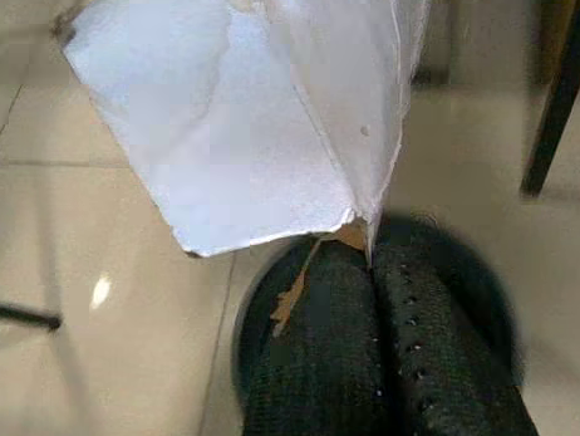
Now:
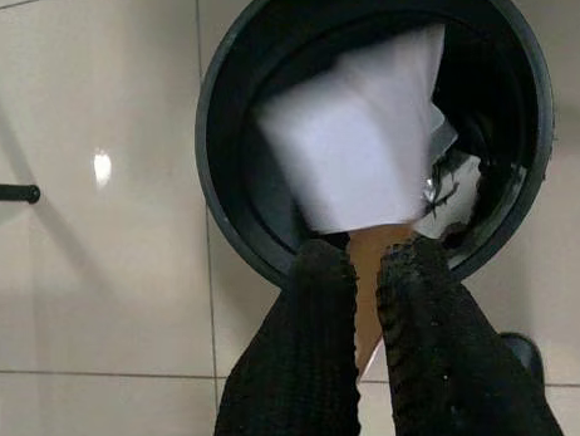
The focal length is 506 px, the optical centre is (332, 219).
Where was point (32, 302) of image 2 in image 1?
[16, 430]
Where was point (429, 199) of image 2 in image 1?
hidden
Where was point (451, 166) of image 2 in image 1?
hidden
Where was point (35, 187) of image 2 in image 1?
[57, 319]
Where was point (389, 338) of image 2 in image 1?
on the gripper
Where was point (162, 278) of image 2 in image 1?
[153, 430]
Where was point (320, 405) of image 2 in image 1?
on the gripper
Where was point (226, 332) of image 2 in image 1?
out of view
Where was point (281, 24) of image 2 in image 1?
hidden
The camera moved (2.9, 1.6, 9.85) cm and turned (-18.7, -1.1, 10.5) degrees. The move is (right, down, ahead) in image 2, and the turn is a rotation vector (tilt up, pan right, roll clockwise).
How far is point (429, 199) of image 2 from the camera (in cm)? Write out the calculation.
In image 1: hidden, so can't triangulate
Depth ≈ 54.4 cm
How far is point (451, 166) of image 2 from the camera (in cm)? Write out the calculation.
In image 1: hidden, so can't triangulate
Depth ≈ 54.0 cm
